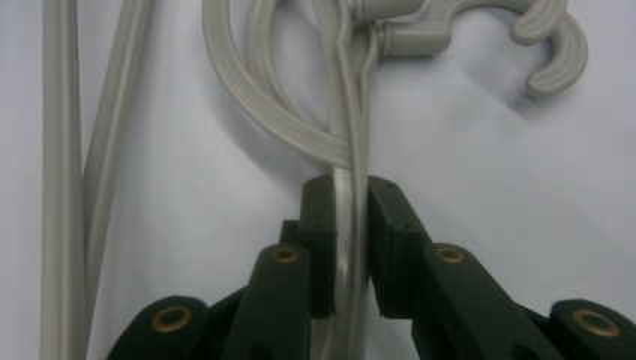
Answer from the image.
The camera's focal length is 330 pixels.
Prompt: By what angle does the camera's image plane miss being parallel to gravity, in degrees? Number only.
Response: 72

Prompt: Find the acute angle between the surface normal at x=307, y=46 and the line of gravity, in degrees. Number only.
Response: 0

